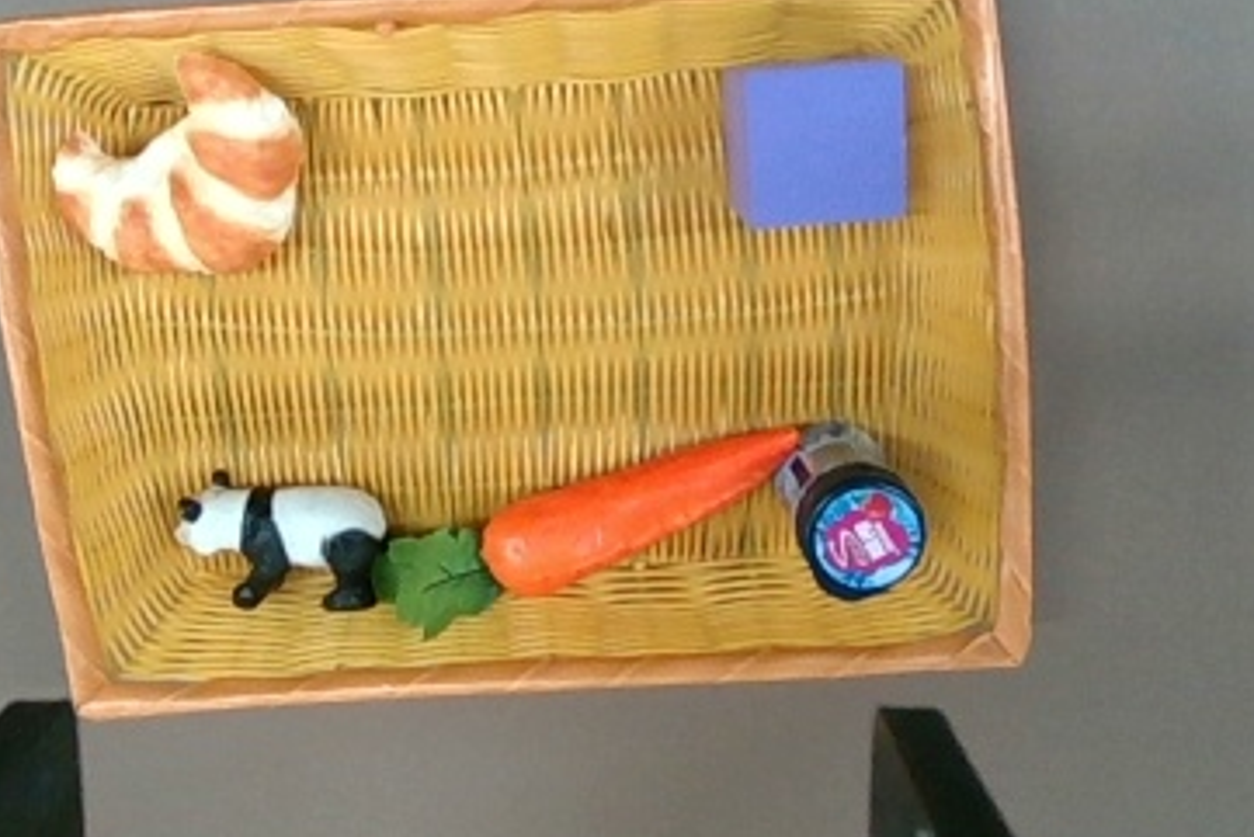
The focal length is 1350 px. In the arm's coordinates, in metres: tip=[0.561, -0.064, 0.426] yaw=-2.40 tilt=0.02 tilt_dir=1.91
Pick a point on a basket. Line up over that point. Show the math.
Basket: pixel (522, 296)
Going straight down, the gripper lands at: (547, 312)
Offset right in the image ≈ -0.011 m
Offset up in the image ≈ 0.007 m
Image right, in the arm's axes = (cos(yaw), sin(yaw)) = (cos(-2.40), sin(-2.40)) = (-0.737, -0.675)
Image up, in the arm's axes = (-sin(yaw), cos(yaw)) = (0.675, -0.737)
Move = offset right · image right + offset up · image up = -0.011 · (-0.737, -0.675) + 0.007 · (0.675, -0.737) = (0.013, 0.002) m
New position = tip + move = (0.561, -0.064) + (0.013, 0.002) = (0.574, -0.062) m
Distance to move = √(0.013² + 0.002²) = 0.013 m
Lined up already (within 0.02 m)? 0.013 < 0.02, so yes
